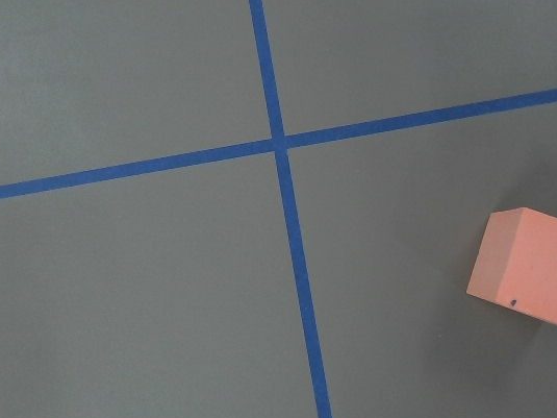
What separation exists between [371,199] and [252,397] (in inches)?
6.73

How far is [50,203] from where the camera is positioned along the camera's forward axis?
380 millimetres

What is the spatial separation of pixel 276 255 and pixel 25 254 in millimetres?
193

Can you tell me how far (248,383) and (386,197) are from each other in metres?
0.17

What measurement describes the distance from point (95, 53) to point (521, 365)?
0.40 m

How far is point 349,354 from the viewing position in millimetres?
356

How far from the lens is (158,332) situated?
368 mm

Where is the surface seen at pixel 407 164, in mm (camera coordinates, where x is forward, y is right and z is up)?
(360, 97, 34)

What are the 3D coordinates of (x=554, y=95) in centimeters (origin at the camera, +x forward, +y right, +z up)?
(35.4, 20.8, 8.6)

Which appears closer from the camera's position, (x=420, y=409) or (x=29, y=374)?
(x=420, y=409)

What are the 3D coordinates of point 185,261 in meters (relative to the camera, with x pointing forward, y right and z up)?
(0.369, -0.070, -0.039)

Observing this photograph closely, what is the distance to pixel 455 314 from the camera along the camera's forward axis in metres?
0.35

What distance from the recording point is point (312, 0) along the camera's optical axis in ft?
1.22

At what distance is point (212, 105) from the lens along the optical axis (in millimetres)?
374

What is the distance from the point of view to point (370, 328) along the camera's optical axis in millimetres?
356

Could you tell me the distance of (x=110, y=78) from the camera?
15.03 inches

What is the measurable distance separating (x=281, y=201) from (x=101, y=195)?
13.9 cm

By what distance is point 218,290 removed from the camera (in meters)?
0.37

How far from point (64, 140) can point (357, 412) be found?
11.94 inches
